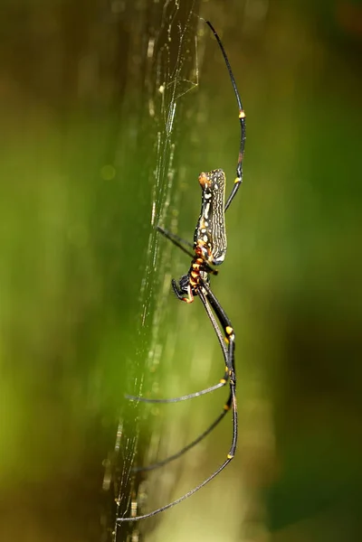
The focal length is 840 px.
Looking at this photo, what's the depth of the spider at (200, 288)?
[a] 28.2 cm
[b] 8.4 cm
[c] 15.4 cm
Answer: [a]
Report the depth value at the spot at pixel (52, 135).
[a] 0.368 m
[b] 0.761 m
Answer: [a]
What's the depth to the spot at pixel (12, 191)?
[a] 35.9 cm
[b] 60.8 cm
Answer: [a]
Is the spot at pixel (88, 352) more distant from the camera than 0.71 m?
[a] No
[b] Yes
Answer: [a]
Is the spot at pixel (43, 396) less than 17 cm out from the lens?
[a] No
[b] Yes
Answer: [a]
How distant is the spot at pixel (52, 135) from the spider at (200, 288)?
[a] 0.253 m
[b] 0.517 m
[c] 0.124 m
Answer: [c]
